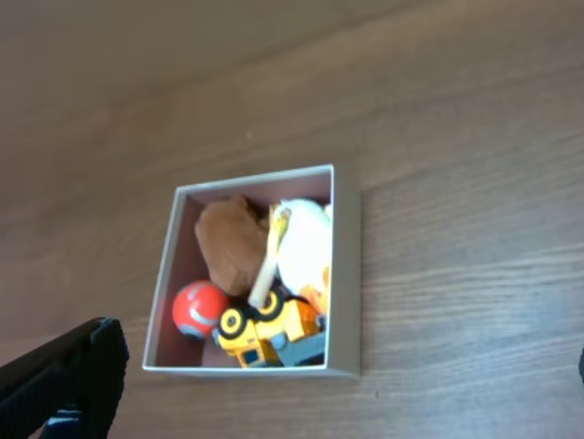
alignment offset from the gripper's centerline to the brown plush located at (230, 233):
left by 0.12 m and down by 0.20 m
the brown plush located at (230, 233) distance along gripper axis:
0.36 m
